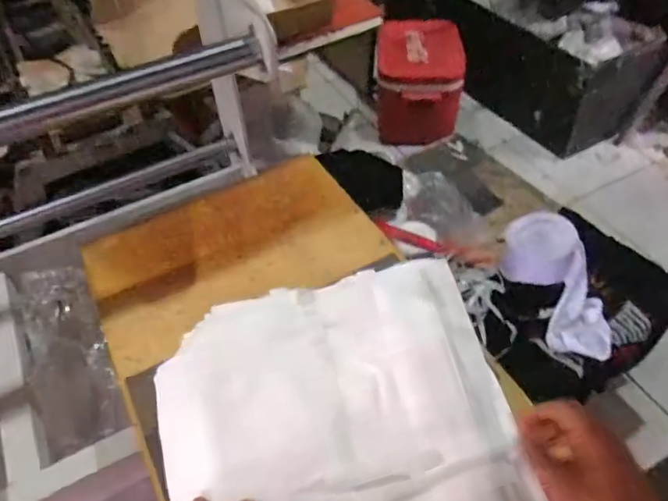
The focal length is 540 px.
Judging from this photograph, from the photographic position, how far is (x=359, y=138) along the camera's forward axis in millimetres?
2352

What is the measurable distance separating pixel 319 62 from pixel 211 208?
203.6 centimetres

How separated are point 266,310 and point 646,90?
2052mm

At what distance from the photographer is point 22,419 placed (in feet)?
2.408

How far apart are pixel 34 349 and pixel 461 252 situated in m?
0.879

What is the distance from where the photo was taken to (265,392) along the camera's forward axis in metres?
0.540

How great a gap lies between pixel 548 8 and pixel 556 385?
1.699 metres

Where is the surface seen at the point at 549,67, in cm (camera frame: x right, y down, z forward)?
(84.0, -71.2, 211.7)

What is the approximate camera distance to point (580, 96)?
2040 mm

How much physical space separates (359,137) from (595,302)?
1.406 meters

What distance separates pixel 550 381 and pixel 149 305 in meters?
0.838

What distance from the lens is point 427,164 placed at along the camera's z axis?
1.708 meters

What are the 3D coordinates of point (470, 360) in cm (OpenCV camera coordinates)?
(14.7, 11.8, 58.4)

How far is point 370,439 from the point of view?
0.522 meters

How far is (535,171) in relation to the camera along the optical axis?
218.2 centimetres

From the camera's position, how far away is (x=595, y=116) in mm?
2109

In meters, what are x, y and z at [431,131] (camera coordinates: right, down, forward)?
(0.388, -0.471, 2.153)

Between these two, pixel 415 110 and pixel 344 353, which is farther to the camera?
pixel 415 110

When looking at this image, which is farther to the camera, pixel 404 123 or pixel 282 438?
pixel 404 123

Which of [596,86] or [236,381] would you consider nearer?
[236,381]

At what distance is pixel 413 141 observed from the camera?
7.180 feet

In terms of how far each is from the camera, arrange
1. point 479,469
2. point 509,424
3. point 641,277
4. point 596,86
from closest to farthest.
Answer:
point 479,469, point 509,424, point 641,277, point 596,86

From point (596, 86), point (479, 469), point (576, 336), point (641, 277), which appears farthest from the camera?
point (596, 86)
